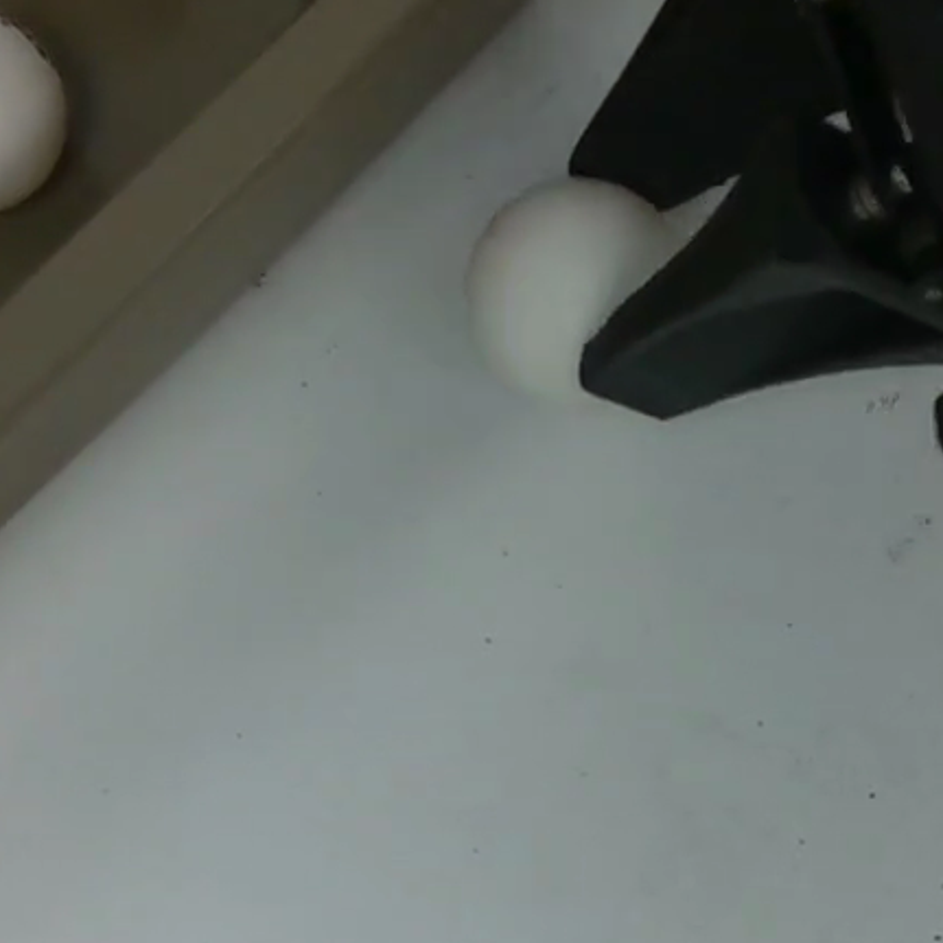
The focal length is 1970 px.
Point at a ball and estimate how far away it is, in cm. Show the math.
Pixel: (550, 283)
Opposite edges: (496, 373), (615, 187)
Span in the image = √((615 − 496)² + (373 − 187)²) = 221 px
Real span ≈ 4.1 cm
Distance from the camera = focal length × real span / span in the image = 1970 × 4.1 / 221 = 36.5 cm
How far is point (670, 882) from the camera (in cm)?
36.6
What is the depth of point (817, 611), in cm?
38.3
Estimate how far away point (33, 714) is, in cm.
38.1
